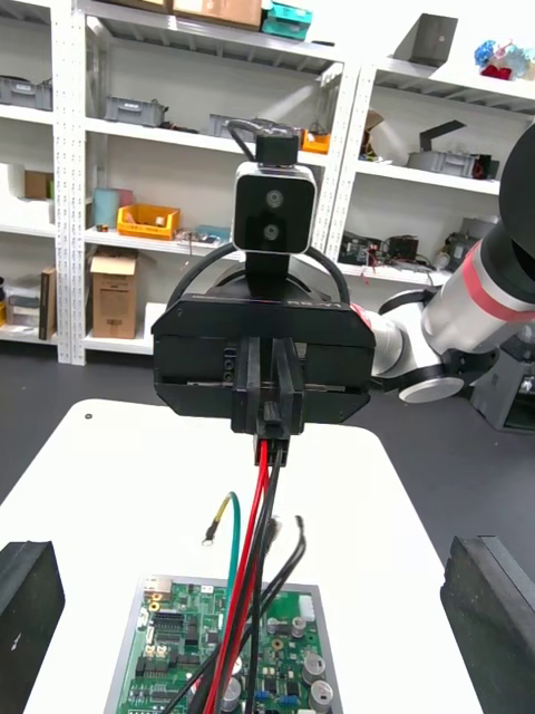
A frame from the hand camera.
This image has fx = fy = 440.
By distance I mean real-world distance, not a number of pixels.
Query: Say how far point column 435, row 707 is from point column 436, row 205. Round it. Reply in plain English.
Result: Around 3.2 meters.
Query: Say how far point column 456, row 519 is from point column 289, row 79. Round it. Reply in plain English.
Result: Around 2.7 meters.
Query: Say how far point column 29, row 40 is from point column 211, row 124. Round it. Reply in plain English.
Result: Around 1.2 meters.
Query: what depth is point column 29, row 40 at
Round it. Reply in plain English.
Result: About 2.5 meters from the camera.
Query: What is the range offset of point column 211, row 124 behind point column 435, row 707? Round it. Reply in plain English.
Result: Roughly 2.0 meters farther from the camera.
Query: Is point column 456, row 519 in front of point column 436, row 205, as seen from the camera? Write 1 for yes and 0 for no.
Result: 1
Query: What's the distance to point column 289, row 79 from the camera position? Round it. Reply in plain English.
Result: Point column 289, row 79 sits about 2.8 meters away.
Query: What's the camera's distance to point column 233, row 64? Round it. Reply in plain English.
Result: 2.7 meters.
